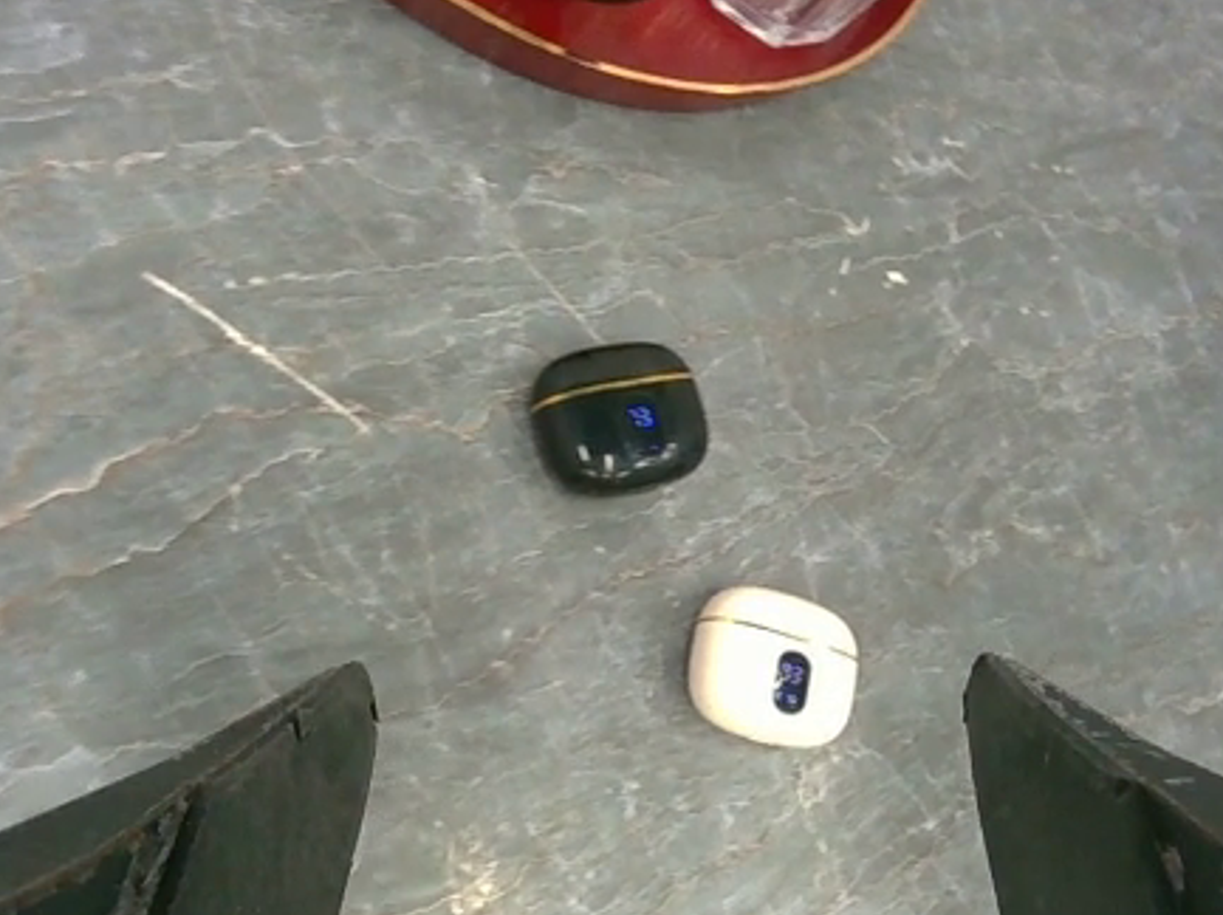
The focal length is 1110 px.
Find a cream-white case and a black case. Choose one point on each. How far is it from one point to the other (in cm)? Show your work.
Cream-white case: pixel (772, 665), depth ≈ 32.4 cm
Black case: pixel (619, 416), depth ≈ 32.1 cm
Offset in the image plane ≈ 8.5 cm
Depth offset = 32.4 - 32.1 = 0.3 cm
Straight-line distance = √(offset in the image plane² + depth offset²) = √(8.5² + 0.3²) = 8.5 cm
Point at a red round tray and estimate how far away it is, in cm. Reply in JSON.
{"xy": [611, 77], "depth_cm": 34.9}
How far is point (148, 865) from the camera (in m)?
0.087
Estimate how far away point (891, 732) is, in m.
0.367
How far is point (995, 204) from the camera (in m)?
0.449
